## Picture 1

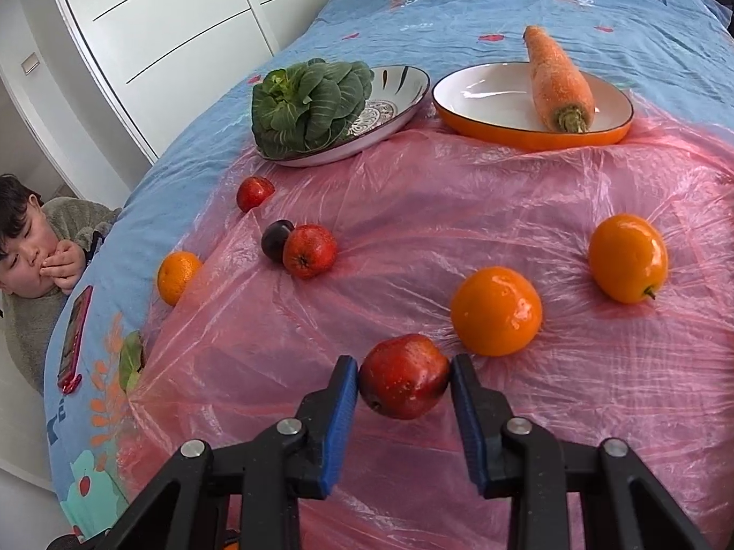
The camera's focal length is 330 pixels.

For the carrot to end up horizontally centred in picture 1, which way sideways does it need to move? left
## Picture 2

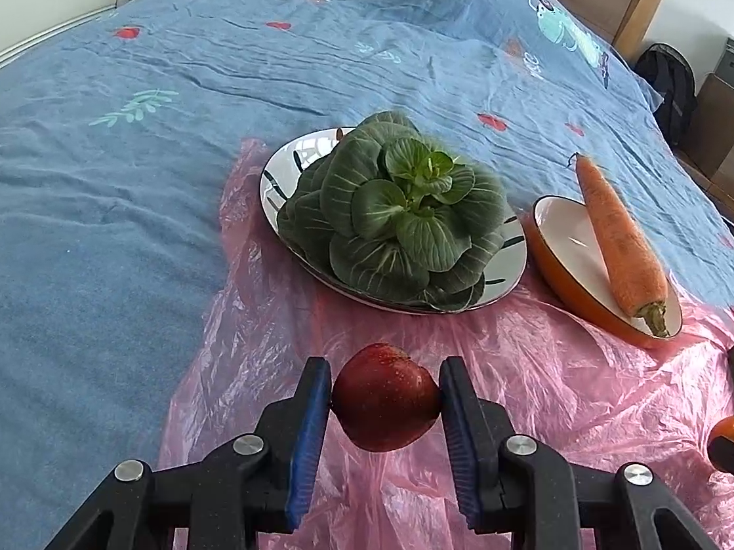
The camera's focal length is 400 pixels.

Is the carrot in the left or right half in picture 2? right
